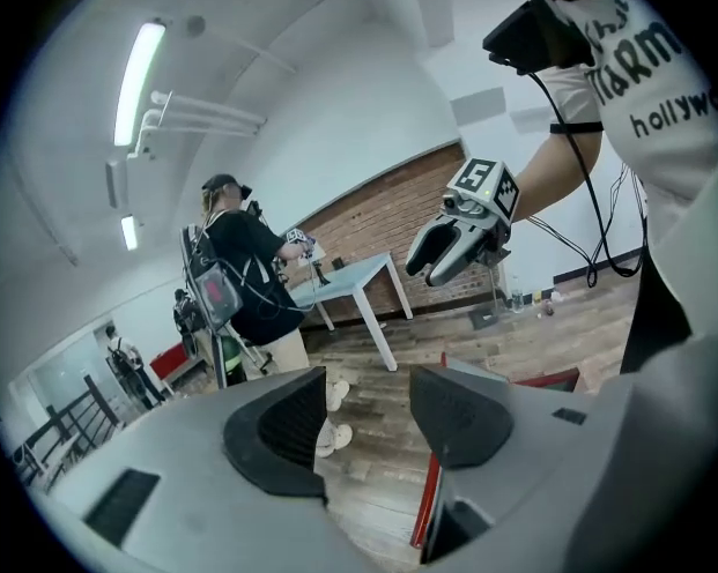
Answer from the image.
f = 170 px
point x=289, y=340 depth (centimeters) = 75
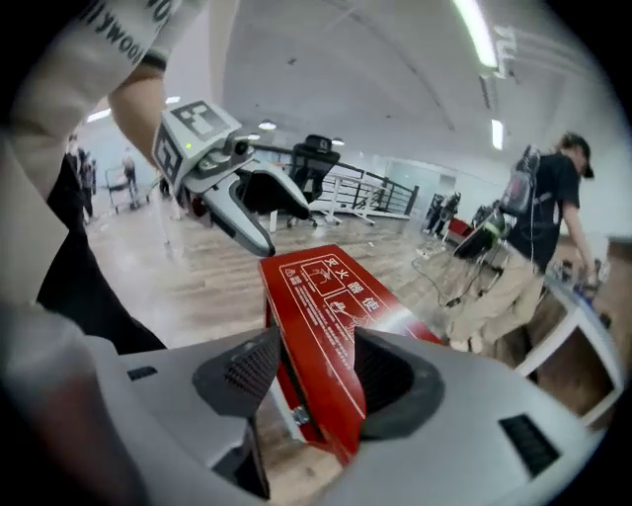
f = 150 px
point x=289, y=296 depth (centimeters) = 23
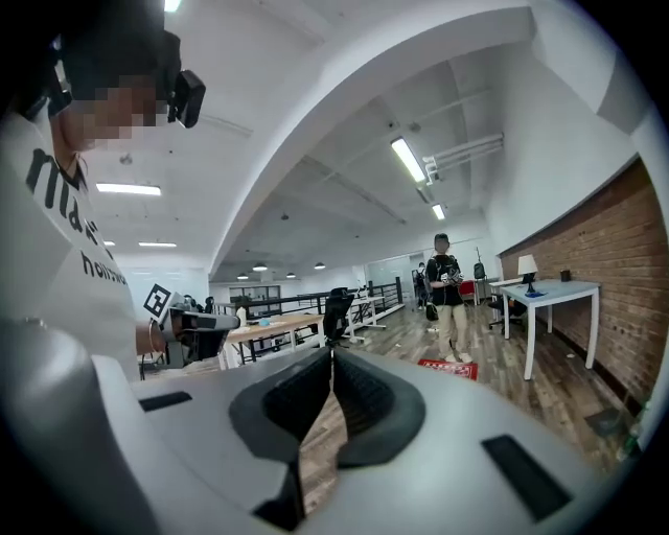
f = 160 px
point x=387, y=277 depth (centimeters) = 573
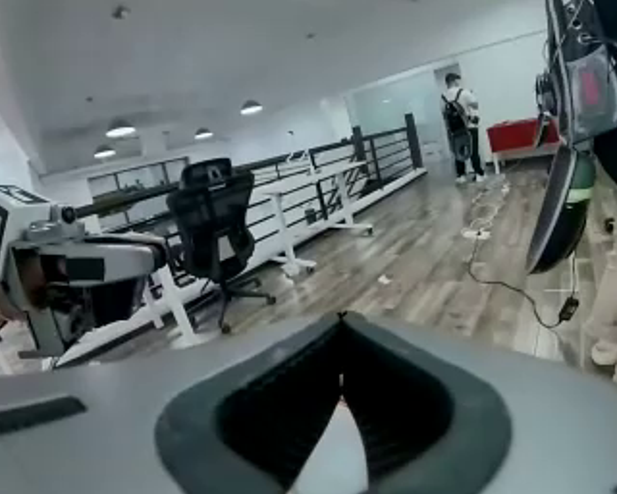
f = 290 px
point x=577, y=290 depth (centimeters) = 122
